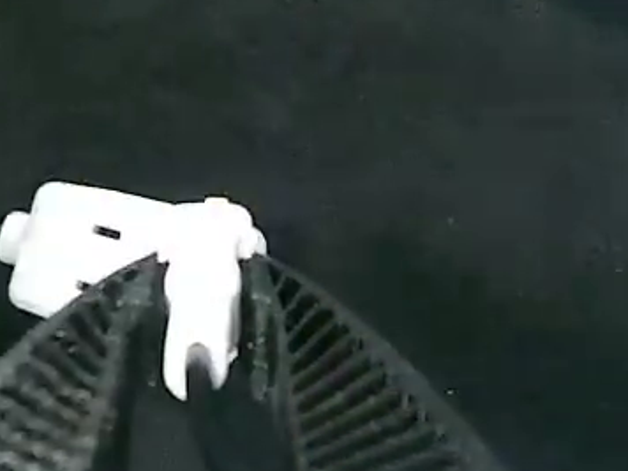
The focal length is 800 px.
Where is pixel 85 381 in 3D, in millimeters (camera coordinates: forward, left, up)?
(101, 29, -18)

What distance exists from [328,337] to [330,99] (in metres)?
0.083

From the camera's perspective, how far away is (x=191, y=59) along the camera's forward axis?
0.186 metres

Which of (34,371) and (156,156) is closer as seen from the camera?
(34,371)

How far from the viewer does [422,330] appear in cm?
18.1

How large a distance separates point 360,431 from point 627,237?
0.105 metres

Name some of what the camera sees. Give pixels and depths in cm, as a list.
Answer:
- white plug (112,251): 16.7 cm

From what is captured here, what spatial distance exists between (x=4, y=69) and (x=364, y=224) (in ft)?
0.312

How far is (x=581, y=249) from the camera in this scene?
0.587ft

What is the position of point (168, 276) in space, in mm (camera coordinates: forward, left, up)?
(127, 23, -7)

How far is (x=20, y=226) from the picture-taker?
0.570 feet

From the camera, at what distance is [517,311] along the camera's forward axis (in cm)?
17.9

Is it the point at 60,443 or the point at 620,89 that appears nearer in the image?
the point at 60,443

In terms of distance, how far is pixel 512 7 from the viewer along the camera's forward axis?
18.1cm

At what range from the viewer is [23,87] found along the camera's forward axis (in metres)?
0.188

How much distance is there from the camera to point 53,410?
0.095 meters

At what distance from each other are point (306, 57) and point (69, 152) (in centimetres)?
6.1
